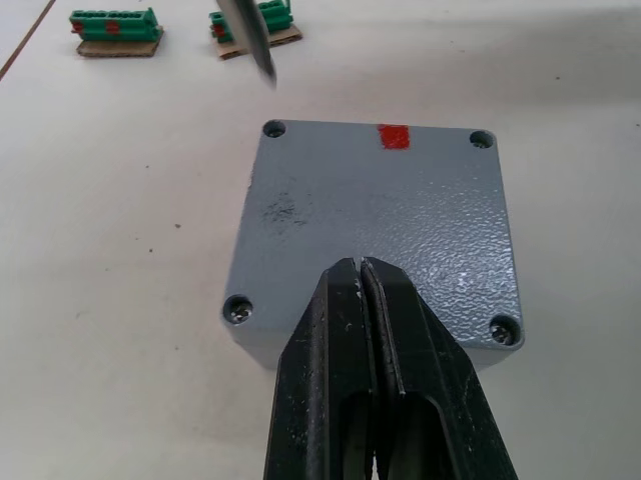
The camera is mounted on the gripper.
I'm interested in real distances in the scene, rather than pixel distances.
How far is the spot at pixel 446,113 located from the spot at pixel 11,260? 0.217 meters
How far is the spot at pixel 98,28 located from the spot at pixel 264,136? 0.169 meters
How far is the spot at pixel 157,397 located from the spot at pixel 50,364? 0.044 meters
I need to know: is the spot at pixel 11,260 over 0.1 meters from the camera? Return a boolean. true
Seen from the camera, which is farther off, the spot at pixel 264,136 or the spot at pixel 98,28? the spot at pixel 98,28
